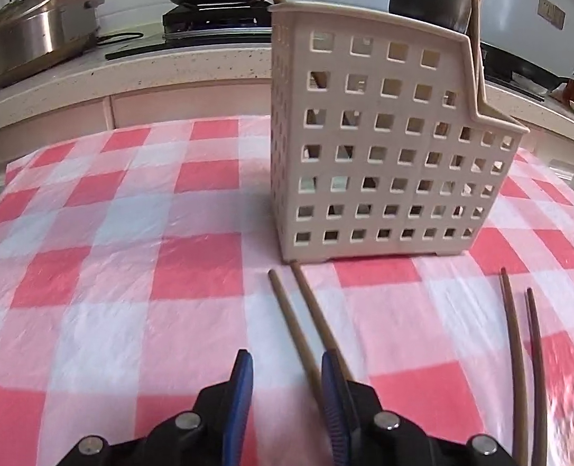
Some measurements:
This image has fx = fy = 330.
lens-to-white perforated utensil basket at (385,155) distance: 156 millimetres.
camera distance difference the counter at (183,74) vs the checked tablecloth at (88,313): 184 millimetres.
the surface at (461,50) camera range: 119 millimetres.
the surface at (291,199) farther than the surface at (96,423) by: 54 millimetres.
